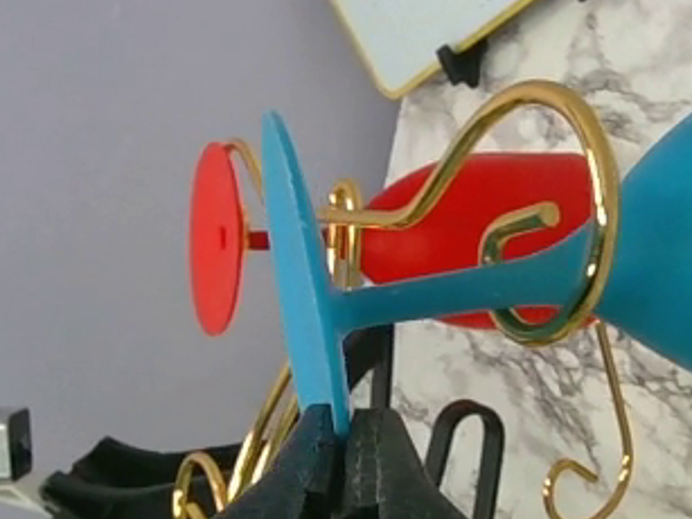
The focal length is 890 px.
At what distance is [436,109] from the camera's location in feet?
2.48

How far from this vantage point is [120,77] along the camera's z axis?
30.09 inches

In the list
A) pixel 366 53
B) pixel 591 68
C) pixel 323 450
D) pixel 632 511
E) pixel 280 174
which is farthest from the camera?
pixel 366 53

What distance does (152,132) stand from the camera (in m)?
0.78

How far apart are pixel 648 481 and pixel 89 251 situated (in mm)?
515

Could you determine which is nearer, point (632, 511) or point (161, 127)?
point (632, 511)

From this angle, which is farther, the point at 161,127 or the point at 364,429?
the point at 161,127

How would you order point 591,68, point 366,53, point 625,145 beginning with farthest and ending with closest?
point 366,53 → point 591,68 → point 625,145

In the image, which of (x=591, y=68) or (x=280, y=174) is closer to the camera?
(x=280, y=174)

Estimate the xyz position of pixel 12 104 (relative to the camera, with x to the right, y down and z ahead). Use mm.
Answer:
(-269, -124, 739)

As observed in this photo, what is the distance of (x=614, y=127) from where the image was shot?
21.57 inches

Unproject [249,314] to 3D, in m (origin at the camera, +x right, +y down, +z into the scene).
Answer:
(-0.092, 0.054, 0.859)

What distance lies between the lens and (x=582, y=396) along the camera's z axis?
1.792 ft

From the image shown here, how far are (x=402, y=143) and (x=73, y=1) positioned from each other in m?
0.30

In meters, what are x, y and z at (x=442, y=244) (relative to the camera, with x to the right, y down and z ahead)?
(0.039, -0.006, 0.351)

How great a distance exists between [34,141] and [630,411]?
0.52 meters

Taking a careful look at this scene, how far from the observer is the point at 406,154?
31.33 inches

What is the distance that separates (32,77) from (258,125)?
19.2 cm

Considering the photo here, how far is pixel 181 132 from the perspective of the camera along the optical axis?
0.79 meters

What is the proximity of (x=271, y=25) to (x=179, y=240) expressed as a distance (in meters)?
0.21

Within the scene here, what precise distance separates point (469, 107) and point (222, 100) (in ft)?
0.75

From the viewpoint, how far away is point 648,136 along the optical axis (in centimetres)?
52.0

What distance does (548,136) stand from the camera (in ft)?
2.00
